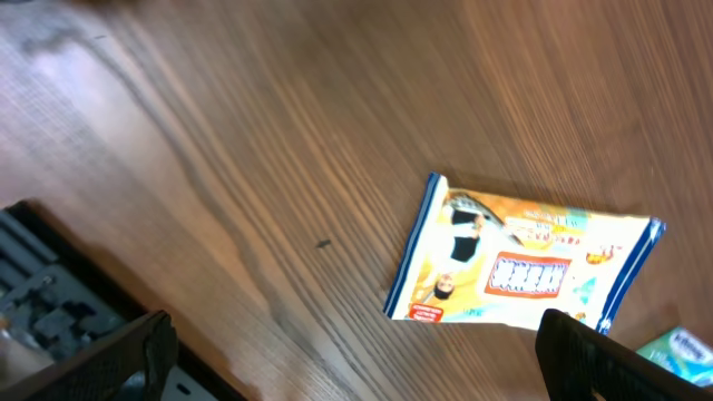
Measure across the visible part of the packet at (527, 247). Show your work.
Actual span ≈ 11.4 cm
Edges: (512, 325), (537, 203)
Span in the image = sqrt((537 - 512)^2 + (325 - 203)^2) = 125 px
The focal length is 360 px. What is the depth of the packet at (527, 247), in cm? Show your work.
Depth = focal length * actual span / span in the image = 360 * 11.4 / 125 = 32.8 cm
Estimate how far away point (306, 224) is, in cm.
30.9
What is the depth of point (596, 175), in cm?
32.2
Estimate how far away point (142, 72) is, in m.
0.255
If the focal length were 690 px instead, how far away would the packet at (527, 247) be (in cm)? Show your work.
Depth = focal length * actual span / span in the image = 690 * 11.4 / 125 = 62.9 cm
